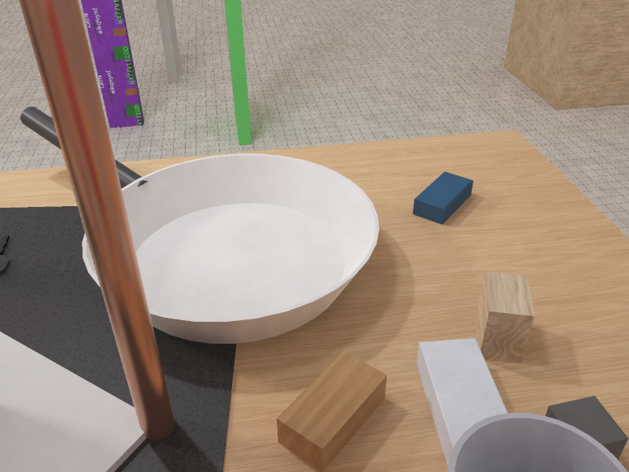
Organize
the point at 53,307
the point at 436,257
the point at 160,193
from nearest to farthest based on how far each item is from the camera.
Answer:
1. the point at 53,307
2. the point at 436,257
3. the point at 160,193

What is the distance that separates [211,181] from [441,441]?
0.335 meters

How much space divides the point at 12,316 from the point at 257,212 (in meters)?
0.230

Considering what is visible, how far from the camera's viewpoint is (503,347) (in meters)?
0.417

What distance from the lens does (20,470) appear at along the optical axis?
348mm

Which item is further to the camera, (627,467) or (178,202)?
(178,202)

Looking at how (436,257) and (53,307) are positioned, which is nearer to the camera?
(53,307)

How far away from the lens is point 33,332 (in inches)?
17.72

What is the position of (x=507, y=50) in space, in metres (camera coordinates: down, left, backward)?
(-0.841, -0.876, -2.690)

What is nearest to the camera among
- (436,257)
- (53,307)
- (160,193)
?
(53,307)

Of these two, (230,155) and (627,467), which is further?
(230,155)

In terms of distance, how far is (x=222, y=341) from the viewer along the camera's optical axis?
43.2 centimetres

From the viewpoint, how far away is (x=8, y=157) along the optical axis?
2.058 m

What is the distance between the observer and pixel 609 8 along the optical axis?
7.020ft

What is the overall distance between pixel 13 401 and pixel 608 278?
1.527ft

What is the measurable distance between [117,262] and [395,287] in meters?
0.261

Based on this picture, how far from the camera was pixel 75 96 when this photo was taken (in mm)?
241

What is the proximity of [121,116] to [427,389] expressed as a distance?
2.072m

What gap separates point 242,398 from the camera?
40.0 centimetres

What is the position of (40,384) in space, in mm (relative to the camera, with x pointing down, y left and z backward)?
(100, 185, -401)

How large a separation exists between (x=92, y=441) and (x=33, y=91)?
2.552 meters

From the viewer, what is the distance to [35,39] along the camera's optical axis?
0.750 feet

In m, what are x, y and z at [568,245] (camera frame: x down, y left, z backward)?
(0.009, -0.231, -0.538)
